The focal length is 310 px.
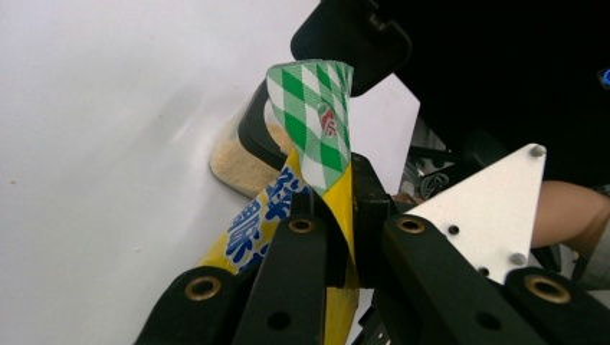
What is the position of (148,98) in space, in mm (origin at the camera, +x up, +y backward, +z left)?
(63, -264, 132)

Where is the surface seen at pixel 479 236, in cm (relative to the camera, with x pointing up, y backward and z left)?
(-2.9, -13.8, -7.9)

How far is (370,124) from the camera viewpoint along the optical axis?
0.42 metres

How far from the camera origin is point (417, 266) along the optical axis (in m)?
0.06

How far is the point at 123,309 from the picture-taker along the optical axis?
0.679 feet

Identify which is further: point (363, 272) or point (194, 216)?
point (194, 216)

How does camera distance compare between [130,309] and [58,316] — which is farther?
[130,309]

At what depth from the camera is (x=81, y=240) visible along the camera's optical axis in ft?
0.68

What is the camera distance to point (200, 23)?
32.0cm

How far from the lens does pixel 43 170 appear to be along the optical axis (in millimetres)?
207

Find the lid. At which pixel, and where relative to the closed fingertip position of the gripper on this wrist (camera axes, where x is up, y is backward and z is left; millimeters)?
(350, 39), offset (102, -110, -23)

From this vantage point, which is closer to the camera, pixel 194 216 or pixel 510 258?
pixel 510 258

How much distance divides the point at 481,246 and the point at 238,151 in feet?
0.55

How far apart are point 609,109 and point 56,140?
1504 millimetres

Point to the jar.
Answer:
(240, 154)

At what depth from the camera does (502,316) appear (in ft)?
0.16

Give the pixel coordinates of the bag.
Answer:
[317, 122]

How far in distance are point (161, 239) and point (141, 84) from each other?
0.438ft

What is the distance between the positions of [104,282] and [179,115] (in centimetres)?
14.3

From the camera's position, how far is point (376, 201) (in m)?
0.08
